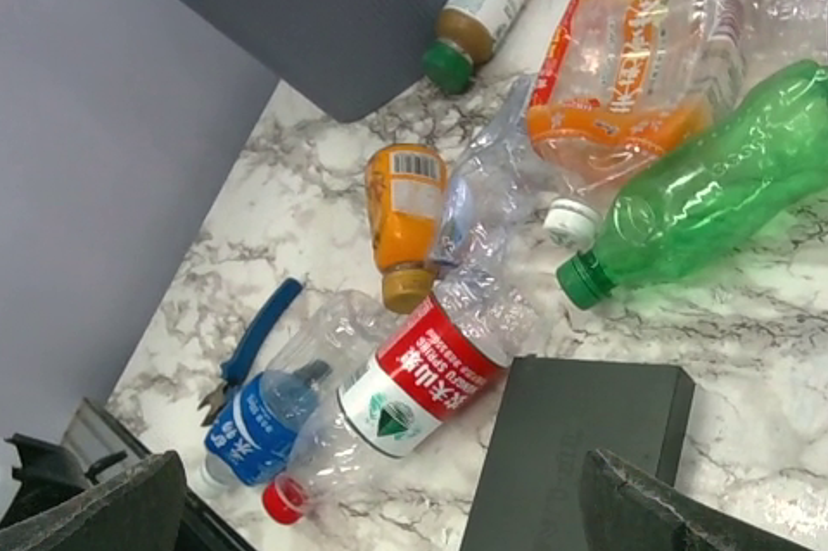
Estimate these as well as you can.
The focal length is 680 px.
Robot self-check: advance 6 cm in gripper direction; still short of the red cap at pixel [282, 500]?
a. Yes
b. No
a
What's the camera's distance to the green bottle at pixel [789, 142]?
a. 19.6 cm
b. 31.0 cm
c. 12.4 cm
b
In a straight line, how far is the blue-capped bottle at pixel [251, 436] from the fingertips?
a. 35.8 cm
b. 17.8 cm
c. 8.9 cm
a
Tell me whether the red cap at pixel [282, 500] is left or right of the end effector.
a. right
b. left
b
Determine the left-right offset of the green bottle at pixel [789, 142] from the fingertips.
a. left 18.5 cm
b. right 18.5 cm
b
